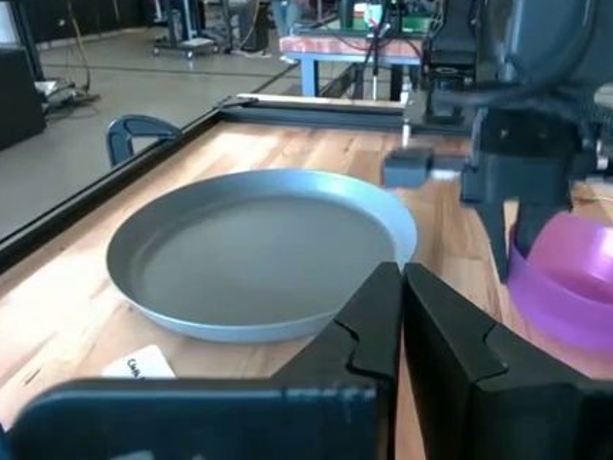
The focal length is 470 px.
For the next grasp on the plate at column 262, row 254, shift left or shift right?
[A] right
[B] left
[B] left
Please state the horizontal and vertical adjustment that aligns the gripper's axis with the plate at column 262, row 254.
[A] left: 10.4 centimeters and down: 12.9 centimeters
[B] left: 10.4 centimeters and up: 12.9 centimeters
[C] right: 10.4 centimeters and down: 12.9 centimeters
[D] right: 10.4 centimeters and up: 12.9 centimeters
[A] left: 10.4 centimeters and down: 12.9 centimeters
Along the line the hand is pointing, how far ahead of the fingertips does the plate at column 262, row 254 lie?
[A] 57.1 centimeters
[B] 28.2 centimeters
[B] 28.2 centimeters
